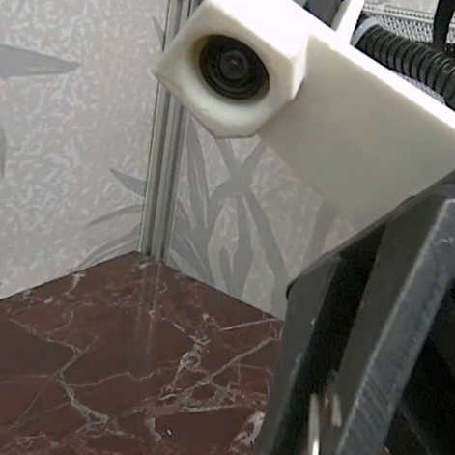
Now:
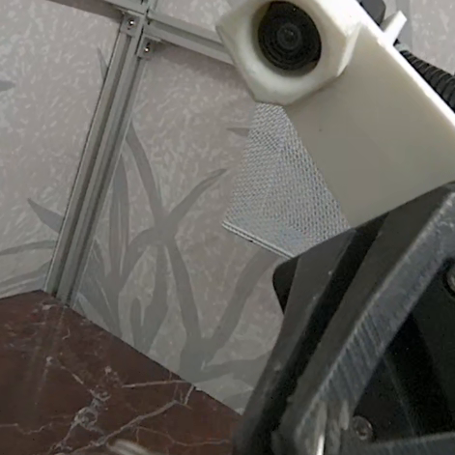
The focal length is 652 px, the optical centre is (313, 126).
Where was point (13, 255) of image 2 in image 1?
[105, 222]
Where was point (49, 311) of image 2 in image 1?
[146, 269]
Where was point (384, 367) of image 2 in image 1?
moved
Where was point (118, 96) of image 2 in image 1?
hidden
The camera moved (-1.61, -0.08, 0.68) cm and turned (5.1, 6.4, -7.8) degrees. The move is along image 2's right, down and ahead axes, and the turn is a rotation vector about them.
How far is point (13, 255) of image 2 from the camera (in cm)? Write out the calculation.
In image 1: (105, 222)
Lens distortion: small, but non-square pixels can throw off triangulation
Depth by eye ~ 82.0 cm
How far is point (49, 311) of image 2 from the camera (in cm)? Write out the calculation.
In image 1: (146, 269)
Lens distortion: small, but non-square pixels can throw off triangulation
Depth by eye ~ 80.2 cm
